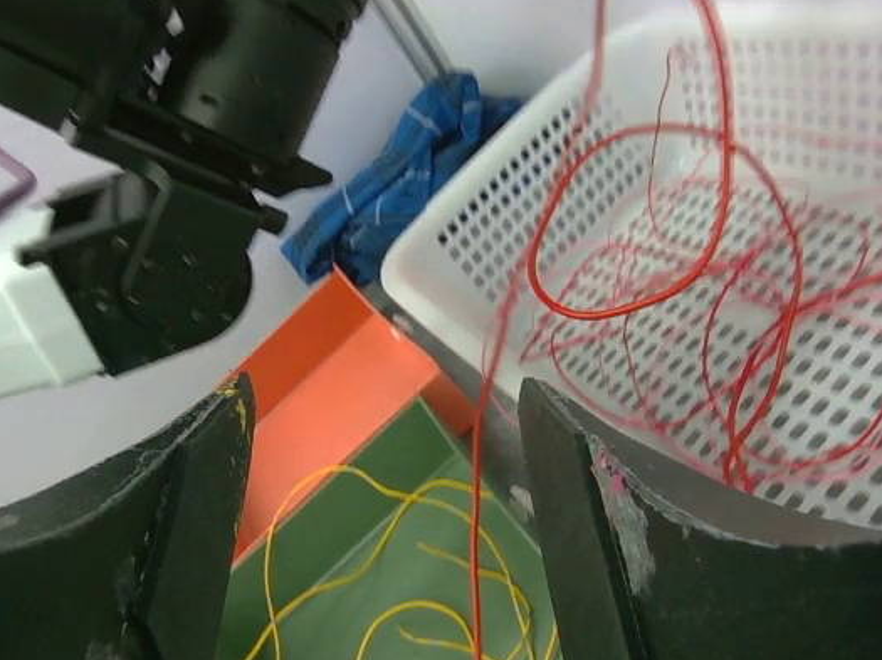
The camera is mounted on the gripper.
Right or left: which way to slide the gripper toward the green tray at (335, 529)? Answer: Left.
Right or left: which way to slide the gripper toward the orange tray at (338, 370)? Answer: Left.
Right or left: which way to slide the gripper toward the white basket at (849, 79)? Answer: Right.
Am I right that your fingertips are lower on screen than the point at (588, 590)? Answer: No.
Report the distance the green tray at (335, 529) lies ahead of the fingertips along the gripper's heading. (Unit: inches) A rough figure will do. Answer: Around 3 in.
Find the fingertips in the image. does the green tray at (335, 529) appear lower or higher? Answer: Lower.
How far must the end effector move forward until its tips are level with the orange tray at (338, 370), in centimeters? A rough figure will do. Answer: Around 24 cm.
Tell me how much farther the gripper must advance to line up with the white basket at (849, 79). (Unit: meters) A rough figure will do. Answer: Around 0.23 m.
